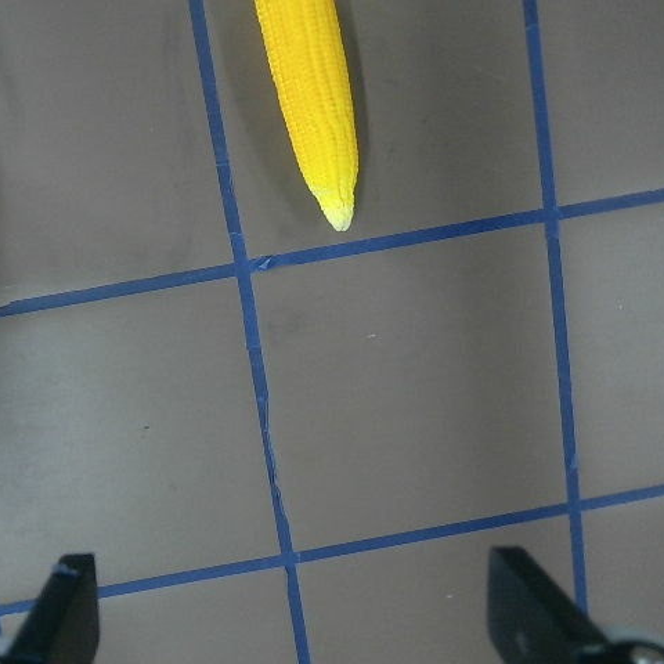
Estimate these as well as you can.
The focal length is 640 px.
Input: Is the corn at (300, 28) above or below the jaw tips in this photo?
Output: above
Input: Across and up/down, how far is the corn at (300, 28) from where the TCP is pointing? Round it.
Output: right: 0.02 m, up: 0.23 m
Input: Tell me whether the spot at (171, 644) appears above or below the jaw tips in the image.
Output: below
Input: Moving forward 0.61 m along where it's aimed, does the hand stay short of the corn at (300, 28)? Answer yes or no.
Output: no
